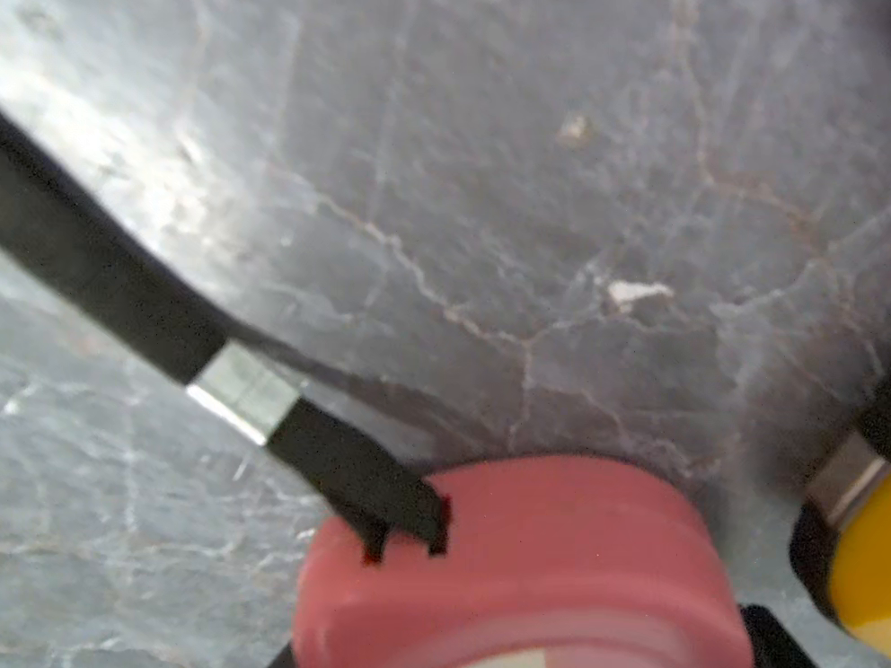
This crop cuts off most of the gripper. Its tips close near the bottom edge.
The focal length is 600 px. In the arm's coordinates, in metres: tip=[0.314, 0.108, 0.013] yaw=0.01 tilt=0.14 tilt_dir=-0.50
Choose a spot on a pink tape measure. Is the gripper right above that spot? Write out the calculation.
Pink tape measure: at (505, 569)
Going straight down, the gripper lands at: (538, 667)
Error right in the image ~ -0.005 m
Error up in the image ~ 0.034 m
Image right, in the arm's axes = (cos(yaw), sin(yaw)) = (cos(0.01), sin(0.01)) = (1.000, 0.010)
Image up, in the arm's axes = (-sin(yaw), cos(yaw)) = (-0.010, 1.000)
Move = error right * image right + error up * image up = -0.005 * (1.000, 0.010) + 0.034 * (-0.010, 1.000) = (-0.005, 0.034) m
Target = tip + move = (0.314, 0.108) + (-0.005, 0.034) = (0.309, 0.142) m
Length of the move = sqrt((-0.005)**2 + 0.034**2) = 0.034 m
Lined up (within 0.02 m)? 0.034 >= 0.02, so no
